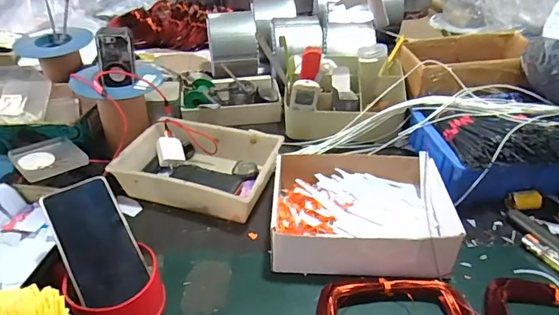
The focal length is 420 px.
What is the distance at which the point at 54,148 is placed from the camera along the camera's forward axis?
29.42 inches

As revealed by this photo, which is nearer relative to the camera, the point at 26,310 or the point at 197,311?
the point at 26,310

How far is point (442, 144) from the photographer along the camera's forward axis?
2.234 ft

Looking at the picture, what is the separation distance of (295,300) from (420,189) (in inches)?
10.36

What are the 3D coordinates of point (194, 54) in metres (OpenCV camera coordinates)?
(-0.228, -0.276, 1.120)

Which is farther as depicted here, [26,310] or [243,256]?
[243,256]

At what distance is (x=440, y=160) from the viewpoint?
0.694 metres

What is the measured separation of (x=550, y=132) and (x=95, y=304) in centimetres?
64.5

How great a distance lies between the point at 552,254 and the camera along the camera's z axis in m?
0.582

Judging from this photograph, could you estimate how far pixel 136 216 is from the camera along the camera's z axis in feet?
2.169

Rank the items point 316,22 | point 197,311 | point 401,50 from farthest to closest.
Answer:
point 316,22
point 401,50
point 197,311

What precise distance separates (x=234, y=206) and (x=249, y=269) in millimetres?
102

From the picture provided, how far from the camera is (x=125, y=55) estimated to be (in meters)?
0.716

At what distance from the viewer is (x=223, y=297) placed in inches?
21.17

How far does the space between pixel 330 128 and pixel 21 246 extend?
544 mm

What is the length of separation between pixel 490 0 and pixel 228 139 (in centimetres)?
103.0

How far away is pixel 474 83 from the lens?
2.734 ft

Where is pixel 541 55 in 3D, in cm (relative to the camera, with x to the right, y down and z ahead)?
(44.4, -17.3, 70.9)

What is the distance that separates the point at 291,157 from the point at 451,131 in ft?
0.886

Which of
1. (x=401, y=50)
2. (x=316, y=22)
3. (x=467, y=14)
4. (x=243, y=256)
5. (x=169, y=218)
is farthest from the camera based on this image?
(x=467, y=14)

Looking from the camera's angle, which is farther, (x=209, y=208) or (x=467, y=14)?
(x=467, y=14)

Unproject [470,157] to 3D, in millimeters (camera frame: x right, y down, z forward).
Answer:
(286, 0, 627)

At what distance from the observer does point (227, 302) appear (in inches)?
20.90
